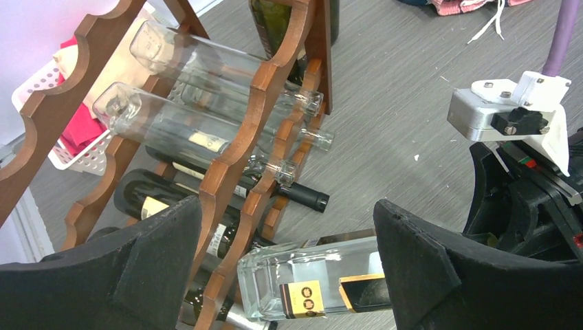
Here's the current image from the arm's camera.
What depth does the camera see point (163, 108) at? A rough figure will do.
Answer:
14 in
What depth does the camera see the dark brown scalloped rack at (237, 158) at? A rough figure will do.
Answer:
10 in
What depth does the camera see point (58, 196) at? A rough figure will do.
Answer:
22 in
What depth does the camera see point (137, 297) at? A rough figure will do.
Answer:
3 in
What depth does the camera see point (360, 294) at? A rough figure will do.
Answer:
10 in
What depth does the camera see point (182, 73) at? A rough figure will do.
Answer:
16 in
